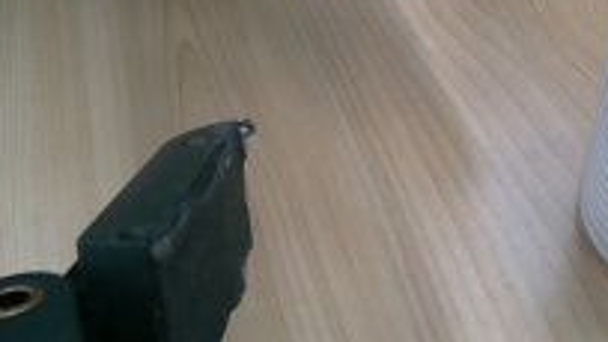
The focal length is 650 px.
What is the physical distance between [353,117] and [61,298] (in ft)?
0.642

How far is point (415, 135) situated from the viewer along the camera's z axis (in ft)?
0.807

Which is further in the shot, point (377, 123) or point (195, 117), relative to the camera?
point (195, 117)

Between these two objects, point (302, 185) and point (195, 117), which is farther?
point (195, 117)

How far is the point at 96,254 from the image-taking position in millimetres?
71

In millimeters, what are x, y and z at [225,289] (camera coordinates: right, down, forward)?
(-10, 16, 91)

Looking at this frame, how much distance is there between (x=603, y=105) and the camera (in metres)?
0.168

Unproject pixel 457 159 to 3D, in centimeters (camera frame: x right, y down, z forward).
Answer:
(5.7, -0.4, 23.6)

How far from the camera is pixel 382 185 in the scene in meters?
0.238

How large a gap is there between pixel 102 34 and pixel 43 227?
103 millimetres

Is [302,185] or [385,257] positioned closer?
[385,257]

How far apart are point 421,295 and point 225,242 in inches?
5.31

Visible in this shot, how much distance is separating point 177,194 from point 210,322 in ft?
0.057

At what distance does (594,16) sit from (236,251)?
221 millimetres

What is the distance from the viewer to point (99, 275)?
71 millimetres

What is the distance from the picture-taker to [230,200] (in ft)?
0.302

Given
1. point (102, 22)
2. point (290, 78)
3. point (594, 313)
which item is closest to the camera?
point (594, 313)

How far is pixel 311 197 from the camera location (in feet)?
0.798

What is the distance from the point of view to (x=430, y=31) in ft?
0.894

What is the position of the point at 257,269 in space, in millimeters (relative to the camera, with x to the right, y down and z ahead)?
(-15, 34, 233)

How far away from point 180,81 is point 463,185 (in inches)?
5.29

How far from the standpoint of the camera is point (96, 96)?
0.977ft

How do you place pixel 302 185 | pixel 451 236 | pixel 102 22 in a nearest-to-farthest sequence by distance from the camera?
pixel 451 236, pixel 302 185, pixel 102 22
